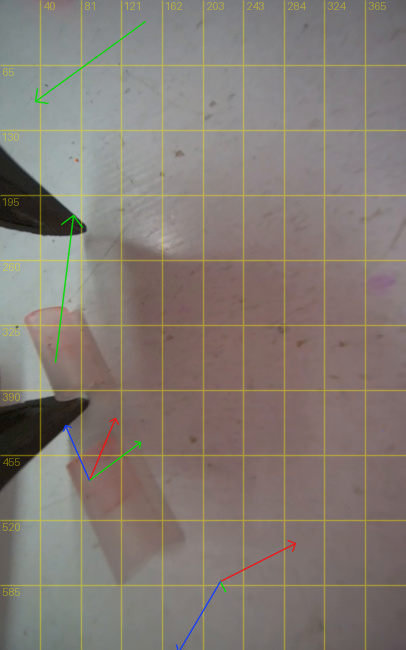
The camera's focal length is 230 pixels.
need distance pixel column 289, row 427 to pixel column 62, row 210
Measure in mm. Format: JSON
{"result_mm": 98}

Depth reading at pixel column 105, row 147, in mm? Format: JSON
{"result_mm": 104}

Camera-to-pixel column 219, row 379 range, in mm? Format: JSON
{"result_mm": 73}

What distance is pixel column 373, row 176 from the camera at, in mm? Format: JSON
{"result_mm": 62}

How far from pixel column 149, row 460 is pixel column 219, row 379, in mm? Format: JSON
{"result_mm": 39}

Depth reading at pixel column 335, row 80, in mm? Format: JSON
{"result_mm": 68}

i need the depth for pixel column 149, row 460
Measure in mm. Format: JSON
{"result_mm": 80}

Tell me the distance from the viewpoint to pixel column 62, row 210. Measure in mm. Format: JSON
{"result_mm": 80}

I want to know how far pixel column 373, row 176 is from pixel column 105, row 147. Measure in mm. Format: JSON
{"result_mm": 102}

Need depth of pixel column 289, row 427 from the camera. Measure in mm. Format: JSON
{"result_mm": 64}

